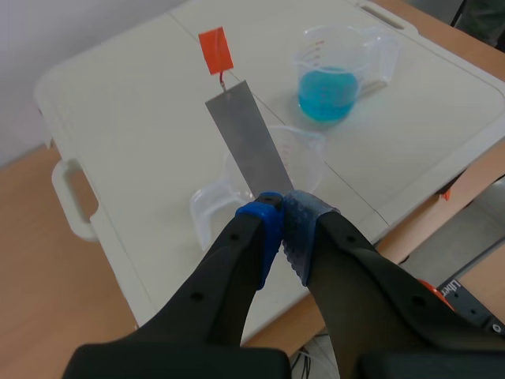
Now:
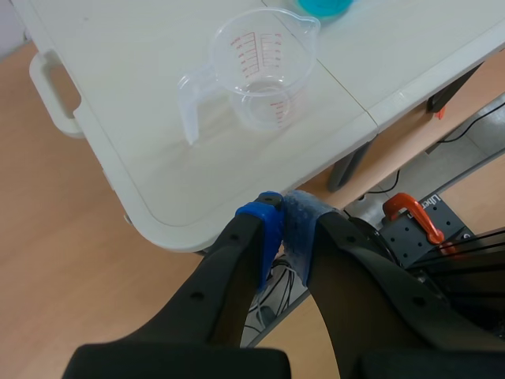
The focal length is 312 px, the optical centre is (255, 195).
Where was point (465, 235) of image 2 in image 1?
[494, 326]
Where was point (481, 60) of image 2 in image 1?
[481, 156]
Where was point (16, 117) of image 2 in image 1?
[33, 208]
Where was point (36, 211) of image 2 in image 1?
[43, 305]
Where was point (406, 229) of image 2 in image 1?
hidden
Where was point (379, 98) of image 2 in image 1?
[387, 197]
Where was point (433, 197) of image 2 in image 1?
[452, 283]
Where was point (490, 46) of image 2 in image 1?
[487, 144]
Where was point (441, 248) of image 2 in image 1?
hidden
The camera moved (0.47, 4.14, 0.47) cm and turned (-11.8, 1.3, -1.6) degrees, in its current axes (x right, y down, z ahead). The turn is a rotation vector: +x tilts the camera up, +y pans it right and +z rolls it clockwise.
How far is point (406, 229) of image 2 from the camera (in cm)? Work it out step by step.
In image 1: hidden, so can't triangulate
Estimated depth: about 49.6 cm
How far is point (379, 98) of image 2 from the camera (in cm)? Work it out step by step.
In image 1: (387, 197)
Lens distortion: small
Without the rotation = (387, 197) rotated by (11.8, -1.3, 1.6) degrees = (382, 136)
Parallax in y = 136 - 98 = 38 px
Pixels from centre = 136 - 195 = -59 px
Depth = (focal length * move down - pixels from centre * move ahead) / parallax = (312 * 4.14 - (-59) * 0.47) / 38 = (1291.68 - (-27.73)) / 38 = 1319.41 / 38 = 34.7 cm
